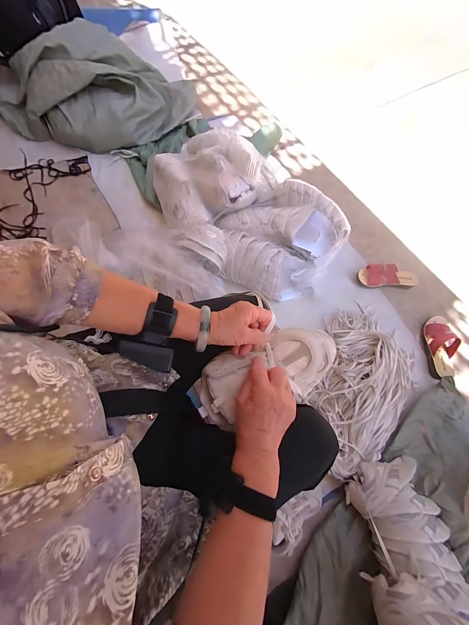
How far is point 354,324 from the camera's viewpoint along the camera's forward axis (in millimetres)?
888

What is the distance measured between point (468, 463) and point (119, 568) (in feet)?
3.426

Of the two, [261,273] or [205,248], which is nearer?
[205,248]

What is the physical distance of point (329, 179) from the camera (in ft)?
3.869

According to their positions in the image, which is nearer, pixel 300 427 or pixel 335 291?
pixel 300 427

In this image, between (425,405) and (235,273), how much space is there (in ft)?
2.449

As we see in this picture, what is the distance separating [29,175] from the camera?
1.103 meters

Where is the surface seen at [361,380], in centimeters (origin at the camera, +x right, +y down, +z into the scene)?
(37.9, 20.3, 73.3)

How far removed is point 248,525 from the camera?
9.58 inches

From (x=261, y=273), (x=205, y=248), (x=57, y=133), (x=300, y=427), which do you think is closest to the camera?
(x=300, y=427)

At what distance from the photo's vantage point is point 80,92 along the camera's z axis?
103.4cm

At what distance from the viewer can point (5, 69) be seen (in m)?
1.409

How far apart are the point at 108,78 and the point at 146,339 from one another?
50.55 inches

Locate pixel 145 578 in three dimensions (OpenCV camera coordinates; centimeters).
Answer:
(-10.3, 31.1, 28.4)

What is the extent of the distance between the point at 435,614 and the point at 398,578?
6.9cm

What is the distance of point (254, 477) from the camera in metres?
0.274

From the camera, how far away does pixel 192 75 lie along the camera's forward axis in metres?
1.405

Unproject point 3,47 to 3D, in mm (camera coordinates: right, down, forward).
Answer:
(-1007, -1158, 1112)

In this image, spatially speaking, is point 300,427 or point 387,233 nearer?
point 300,427

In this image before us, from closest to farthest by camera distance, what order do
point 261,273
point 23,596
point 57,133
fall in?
point 23,596, point 261,273, point 57,133

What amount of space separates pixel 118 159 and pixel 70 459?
1313 millimetres

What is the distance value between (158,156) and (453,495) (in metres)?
1.432

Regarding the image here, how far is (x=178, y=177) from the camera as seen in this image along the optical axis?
2.869 ft
